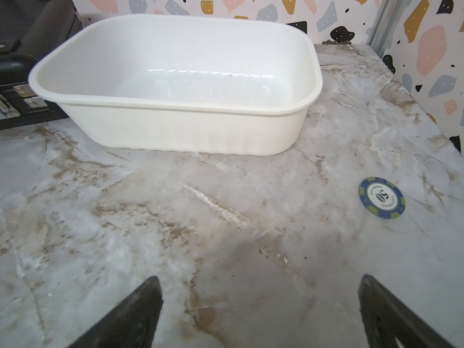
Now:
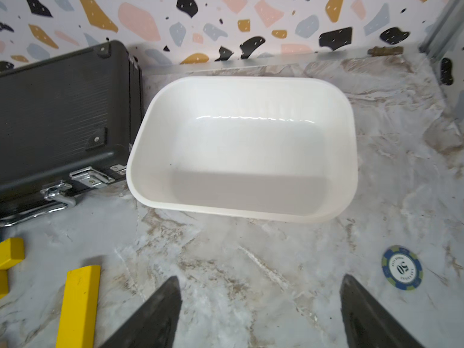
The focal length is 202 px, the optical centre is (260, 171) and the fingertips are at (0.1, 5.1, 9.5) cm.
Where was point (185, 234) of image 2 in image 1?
[110, 176]
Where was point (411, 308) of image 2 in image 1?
[400, 237]
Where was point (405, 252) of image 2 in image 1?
[382, 181]
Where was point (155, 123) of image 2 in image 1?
[87, 48]
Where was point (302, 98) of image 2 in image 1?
[263, 46]
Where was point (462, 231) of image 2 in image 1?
[432, 162]
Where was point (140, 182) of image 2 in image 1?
[49, 84]
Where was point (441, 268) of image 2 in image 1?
[422, 196]
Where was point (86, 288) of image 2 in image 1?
out of view
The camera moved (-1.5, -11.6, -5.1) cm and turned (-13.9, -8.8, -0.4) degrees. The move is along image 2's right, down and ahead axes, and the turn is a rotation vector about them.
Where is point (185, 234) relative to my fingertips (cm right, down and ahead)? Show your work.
In image 1: (110, 176)
Lens distortion: small
Corrected for the turn = (110, 176) rotated by (13.9, 8.8, 0.4) degrees = (151, 127)
Disparity in y = 127 - 234 = -107 px
Pixels from centre = 127 - 171 = -44 px
Depth = (focal length × move down - pixels from centre × move ahead) / disparity = (202 × (-11.6) - (-44) × (-5.1)) / (-107) = (-2343.2 - 224.4) / (-107) = -2567.6 / (-107) = 24.0 cm
Right of the camera ≈ -9.0 cm
Down from the camera ≈ 6.9 cm
From the fingertips = (right, down, depth) - fingertips = (-9.0, 6.9, 24.0) - (0.1, 5.1, 9.5) = (-9.1, 1.8, 14.5) cm
Between the fingers? no
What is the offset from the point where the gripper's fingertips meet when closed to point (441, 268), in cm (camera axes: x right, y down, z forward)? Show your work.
In image 1: (422, 196)
Lens distortion: small
Corrected for the turn = (422, 196) rotated by (13.9, 8.8, 0.4) degrees = (480, 148)
Disparity in y = 148 - 268 = -120 px
Pixels from centre = 148 - 171 = -23 px
Depth = (focal length × move down - pixels from centre × move ahead) / disparity = (202 × (-11.6) - (-23) × (-5.1)) / (-120) = (-2343.2 - 117.3) / (-120) = -2460.5 / (-120) = 20.5 cm
Right of the camera ≈ 18.4 cm
Down from the camera ≈ 9.2 cm
From the fingertips = (right, down, depth) - fingertips = (18.4, 9.2, 20.5) - (0.1, 5.1, 9.5) = (18.3, 4.1, 11.0) cm
Between the fingers? no
